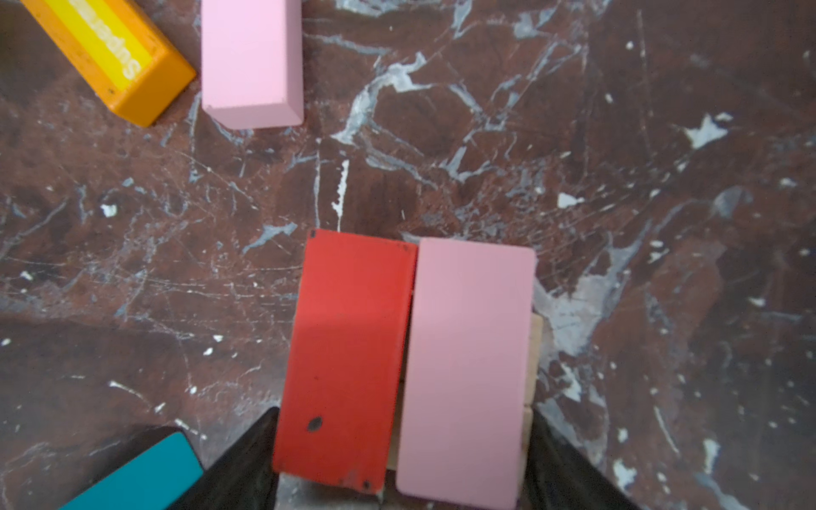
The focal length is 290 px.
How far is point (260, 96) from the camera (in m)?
0.093
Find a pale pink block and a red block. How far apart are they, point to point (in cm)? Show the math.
Pale pink block: pixel (468, 341), depth: about 7.2 cm
Red block: pixel (338, 402), depth: about 7.3 cm
Offset across the image: about 3.6 cm
Depth offset = 7.3 - 7.2 = 0.1 cm
Straight-line distance = sqrt(offset across the image^2 + depth offset^2) = sqrt(3.6^2 + 0.1^2) = 3.6 cm
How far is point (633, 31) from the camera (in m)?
0.100
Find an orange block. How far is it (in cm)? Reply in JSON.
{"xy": [126, 59], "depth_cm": 9.8}
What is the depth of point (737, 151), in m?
0.097
